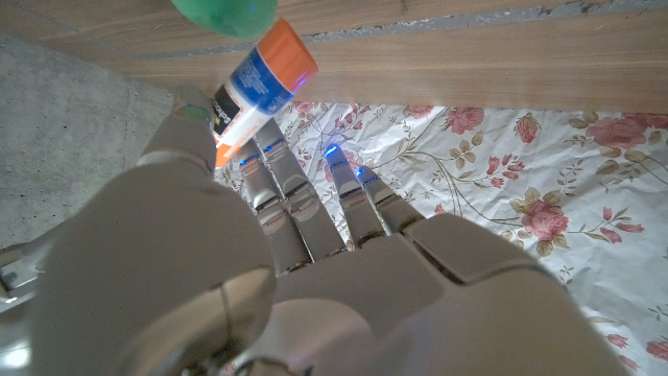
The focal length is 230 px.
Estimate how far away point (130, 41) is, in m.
0.396
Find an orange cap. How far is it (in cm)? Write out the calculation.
Position in the image: (288, 59)
Endpoints: (271, 68), (302, 43)
Span in pixels = sqrt((302 - 271)**2 + (68 - 43)**2) = 40 px
Physical span ~ 1.8 cm
Depth = focal length * physical span / span in pixels = 230 * 1.8 / 40 = 10.3 cm
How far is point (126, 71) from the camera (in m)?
0.586
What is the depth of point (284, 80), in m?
0.109
